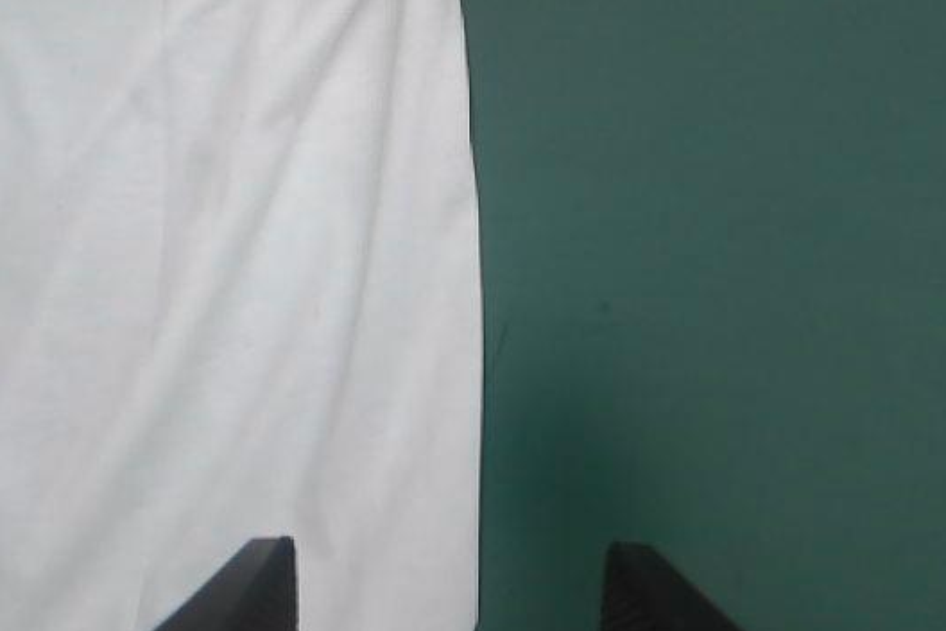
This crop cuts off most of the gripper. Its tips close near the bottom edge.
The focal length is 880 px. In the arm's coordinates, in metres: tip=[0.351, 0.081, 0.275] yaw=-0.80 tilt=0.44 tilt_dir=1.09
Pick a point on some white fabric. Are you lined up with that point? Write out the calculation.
White fabric: pixel (176, 287)
Spot straight below the gripper: (520, 495)
Offset right in the image ≈ -0.126 m
Offset up in the image ≈ 0.072 m
Image right, in the arm's axes = (cos(yaw), sin(yaw)) = (cos(-0.80), sin(-0.80)) = (0.697, -0.717)
Image up, in the arm's axes = (-sin(yaw), cos(yaw)) = (0.717, 0.697)
Move = offset right × image right + offset up × image up = -0.126 × (0.697, -0.717) + 0.072 × (0.717, 0.697) = (-0.036, 0.141) m
Goal = tip + move = (0.351, 0.081) + (-0.036, 0.141) = (0.315, 0.222) m
Length of the move = √((-0.036)² + 0.141²) = 0.146 m
Lined up (within 0.02 m)? 0.146 ≥ 0.02, so no
